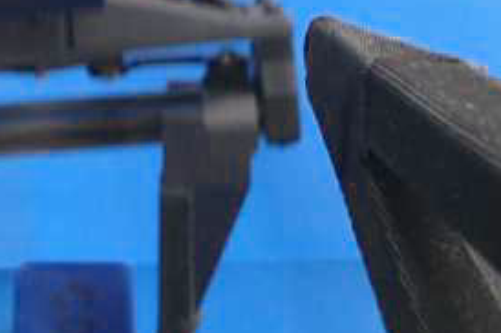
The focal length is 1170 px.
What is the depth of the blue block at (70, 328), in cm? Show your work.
Actual size ≈ 3.6 cm
Edge pixels: (15, 328), (132, 328)
Apparent size = 132 - 15 = 117 px
Depth = focal length × actual size / apparent size = 1170 × 3.6 / 117 = 36.0 cm
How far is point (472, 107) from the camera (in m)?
0.118
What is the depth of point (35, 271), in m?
0.368
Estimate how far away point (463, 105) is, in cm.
11.9
